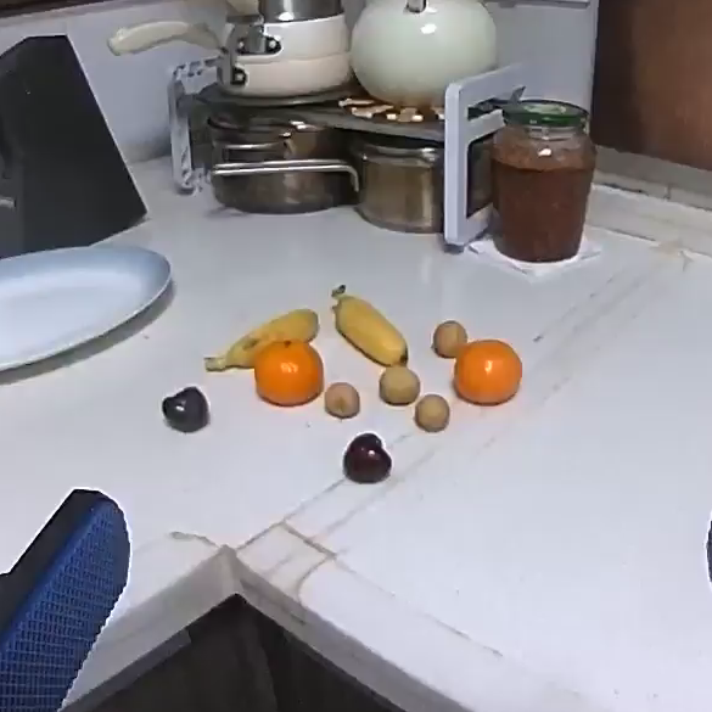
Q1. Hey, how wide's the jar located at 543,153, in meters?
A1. The jar located at 543,153: about 0.093 metres.

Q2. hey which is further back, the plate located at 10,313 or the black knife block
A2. Farther: the black knife block

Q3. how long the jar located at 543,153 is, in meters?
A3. I'd put the jar located at 543,153 at 0.153 metres.

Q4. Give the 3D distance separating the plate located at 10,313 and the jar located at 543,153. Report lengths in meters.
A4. My estimate is 0.515 metres.

